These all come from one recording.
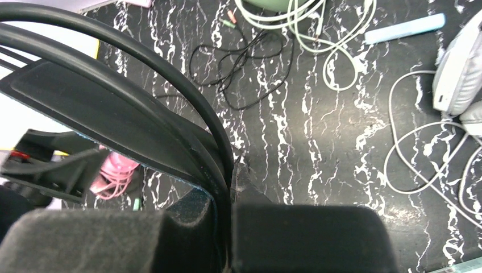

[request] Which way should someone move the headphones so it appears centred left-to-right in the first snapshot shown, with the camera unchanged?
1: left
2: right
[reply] 1
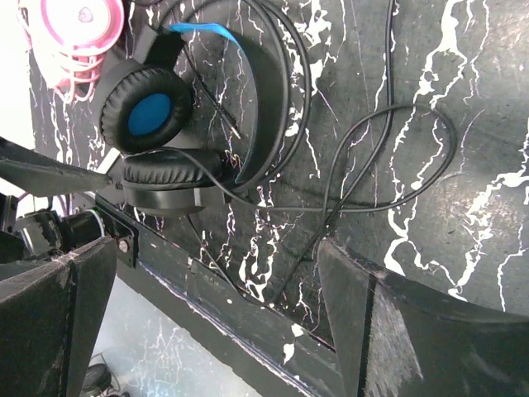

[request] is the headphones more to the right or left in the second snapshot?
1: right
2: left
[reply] 2
